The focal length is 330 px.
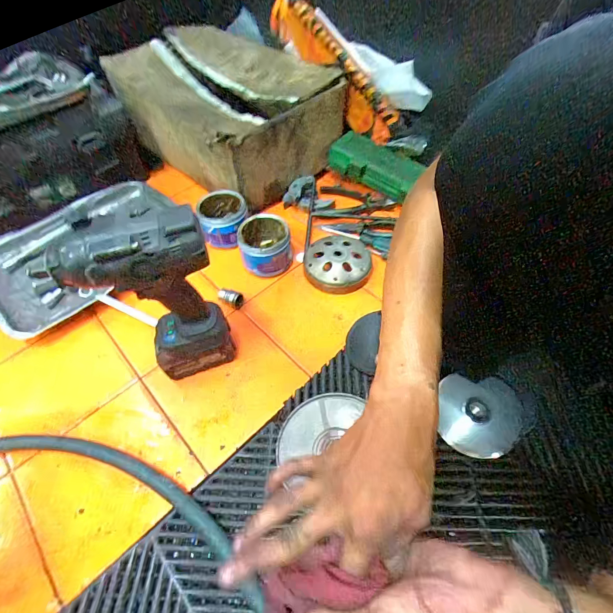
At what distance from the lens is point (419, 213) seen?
338mm

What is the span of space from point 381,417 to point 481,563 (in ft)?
0.360

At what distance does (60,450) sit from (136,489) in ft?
0.428

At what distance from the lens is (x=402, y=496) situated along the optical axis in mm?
242

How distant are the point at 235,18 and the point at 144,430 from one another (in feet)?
3.950

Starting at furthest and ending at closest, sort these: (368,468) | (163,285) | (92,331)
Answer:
(92,331) → (163,285) → (368,468)

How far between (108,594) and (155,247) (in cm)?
40.6

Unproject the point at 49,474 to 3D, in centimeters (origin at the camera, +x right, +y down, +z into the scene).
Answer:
(-35.9, 23.4, 46.7)

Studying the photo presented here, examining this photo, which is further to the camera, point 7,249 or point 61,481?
point 7,249

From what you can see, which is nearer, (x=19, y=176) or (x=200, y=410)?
(x=200, y=410)

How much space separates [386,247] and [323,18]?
526mm

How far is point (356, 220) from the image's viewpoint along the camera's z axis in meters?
0.731

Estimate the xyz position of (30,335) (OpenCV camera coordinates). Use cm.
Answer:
(-47.3, 5.1, 57.4)

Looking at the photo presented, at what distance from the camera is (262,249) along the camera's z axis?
60.6cm

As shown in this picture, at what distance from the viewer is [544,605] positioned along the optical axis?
202mm

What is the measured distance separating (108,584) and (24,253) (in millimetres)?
648

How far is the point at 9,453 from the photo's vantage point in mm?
478

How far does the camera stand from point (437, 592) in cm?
20.8

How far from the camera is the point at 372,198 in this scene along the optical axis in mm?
763

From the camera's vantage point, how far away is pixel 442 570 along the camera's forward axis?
0.738 feet

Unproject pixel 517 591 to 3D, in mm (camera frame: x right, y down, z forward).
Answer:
(131, 177, 208)

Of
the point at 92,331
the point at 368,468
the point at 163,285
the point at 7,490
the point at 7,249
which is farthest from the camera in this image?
the point at 7,249

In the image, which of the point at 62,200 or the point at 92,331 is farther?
the point at 62,200
